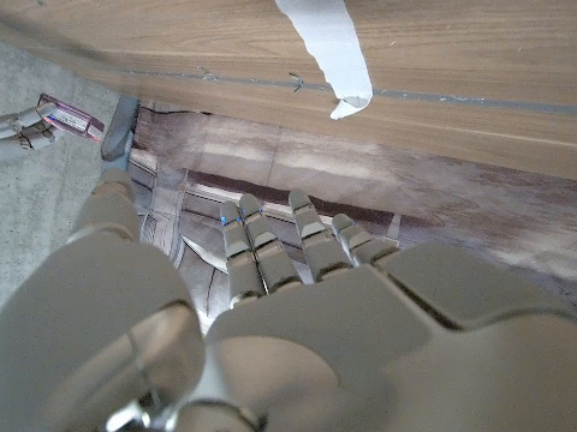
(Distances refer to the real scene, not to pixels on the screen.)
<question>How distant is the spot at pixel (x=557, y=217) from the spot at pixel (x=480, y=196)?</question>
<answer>about 0.098 meters</answer>
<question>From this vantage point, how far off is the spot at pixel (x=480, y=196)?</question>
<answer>about 0.534 meters</answer>
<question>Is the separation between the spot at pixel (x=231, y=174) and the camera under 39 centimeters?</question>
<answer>no</answer>
